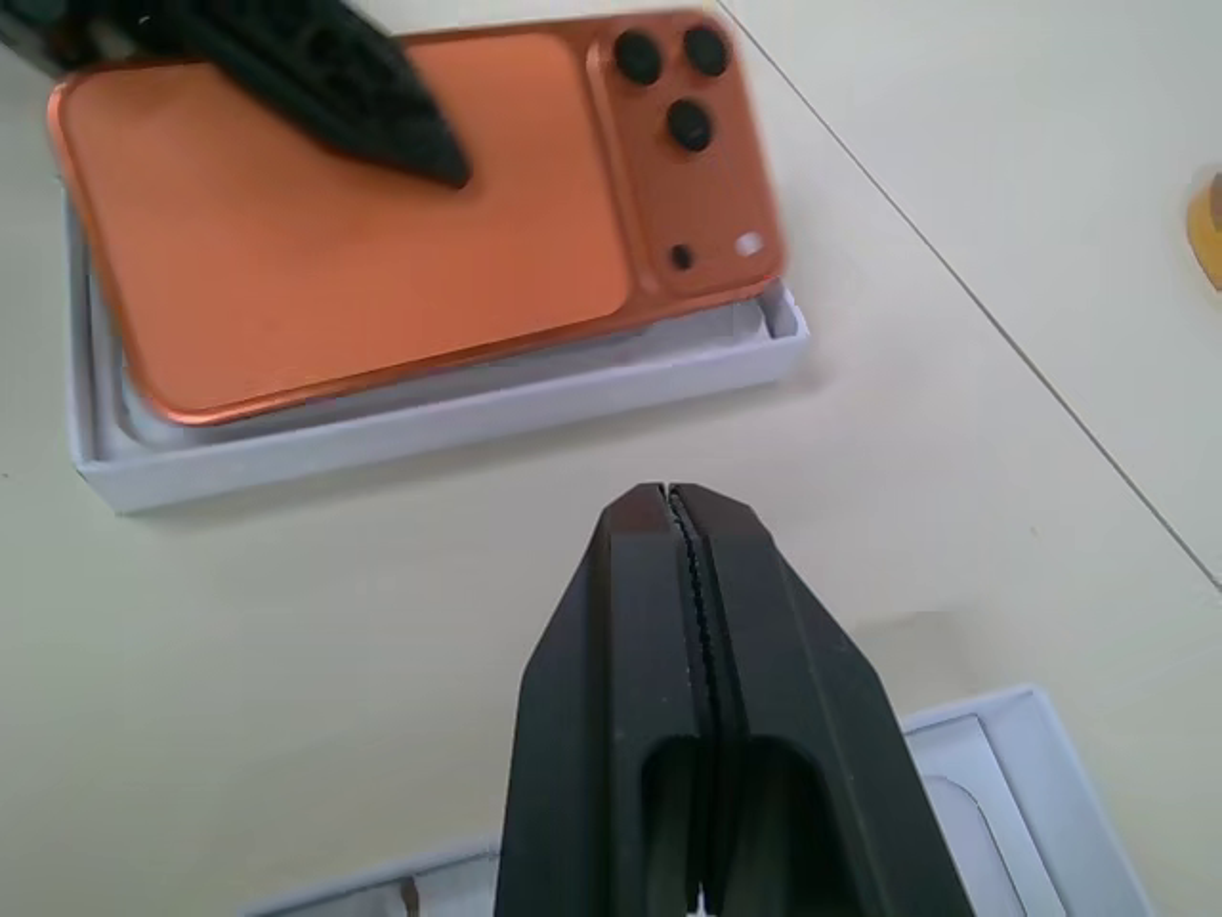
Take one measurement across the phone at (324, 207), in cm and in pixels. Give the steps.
Real span ≈ 17.1 cm
Edges: (94, 261), (749, 110)
Span in the image = √((749 - 94)² + (261 - 110)²) = 672 px
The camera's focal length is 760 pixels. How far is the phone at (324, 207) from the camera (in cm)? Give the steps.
Distance = focal length × real span / span in the image = 760 × 17.1 / 672 = 19.3 cm
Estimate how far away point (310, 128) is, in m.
0.17
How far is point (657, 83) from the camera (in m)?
0.20
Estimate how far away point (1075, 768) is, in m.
0.17
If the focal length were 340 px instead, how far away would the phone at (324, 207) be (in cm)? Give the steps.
Distance = focal length × real span / span in the image = 340 × 17.1 / 672 = 8.7 cm
